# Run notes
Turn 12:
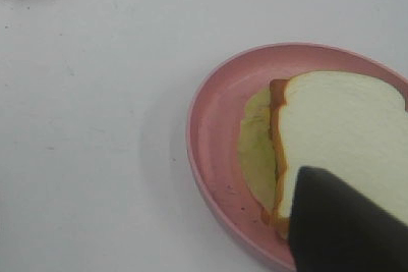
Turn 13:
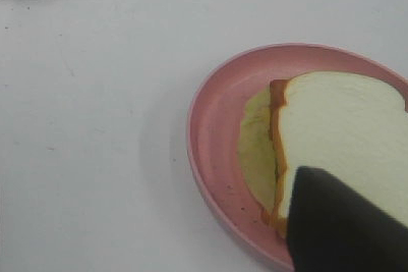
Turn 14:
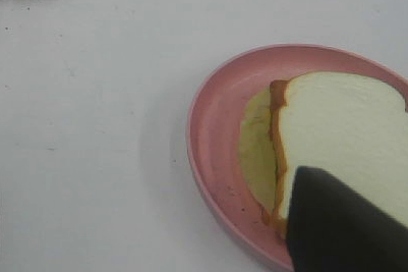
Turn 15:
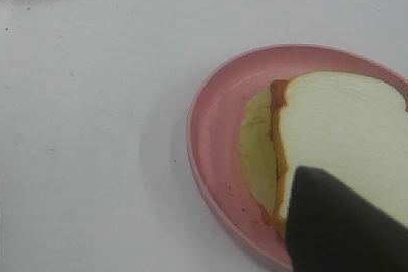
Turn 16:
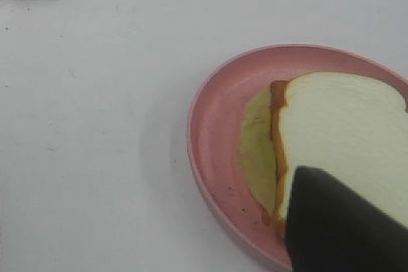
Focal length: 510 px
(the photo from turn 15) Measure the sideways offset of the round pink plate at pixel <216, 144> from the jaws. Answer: 2.5 in right
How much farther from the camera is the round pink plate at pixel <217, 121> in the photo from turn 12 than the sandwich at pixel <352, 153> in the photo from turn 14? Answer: 2.5 in
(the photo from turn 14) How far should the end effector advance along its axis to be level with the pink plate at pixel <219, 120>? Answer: 10.7 in
